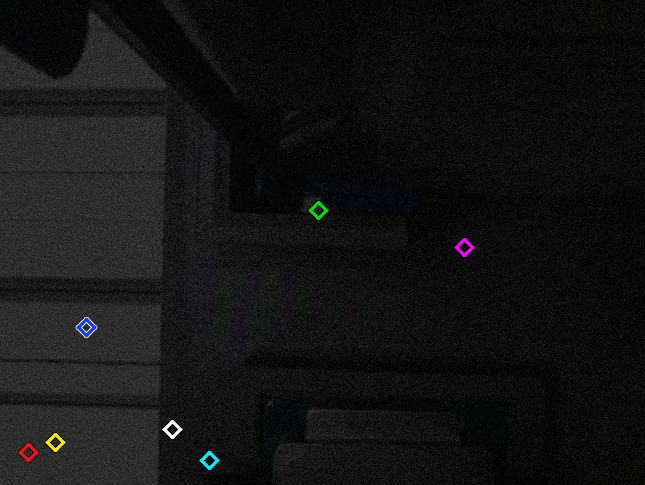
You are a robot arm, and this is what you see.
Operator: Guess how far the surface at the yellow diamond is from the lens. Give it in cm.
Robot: Approx. 17.6 centimetres
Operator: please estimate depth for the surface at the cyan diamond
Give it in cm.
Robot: Approx. 16.5 centimetres
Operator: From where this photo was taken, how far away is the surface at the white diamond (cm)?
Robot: Approx. 16.6 centimetres
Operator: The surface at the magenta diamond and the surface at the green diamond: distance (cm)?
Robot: Approx. 3.0 centimetres
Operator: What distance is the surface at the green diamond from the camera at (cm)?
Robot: Approx. 15.8 centimetres
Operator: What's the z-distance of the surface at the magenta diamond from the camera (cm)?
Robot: Approx. 16.2 centimetres
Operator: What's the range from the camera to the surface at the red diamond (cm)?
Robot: Approx. 17.7 centimetres
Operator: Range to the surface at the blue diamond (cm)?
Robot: Approx. 17.5 centimetres
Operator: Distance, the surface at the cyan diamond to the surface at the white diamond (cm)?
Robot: Approx. 1.0 centimetres
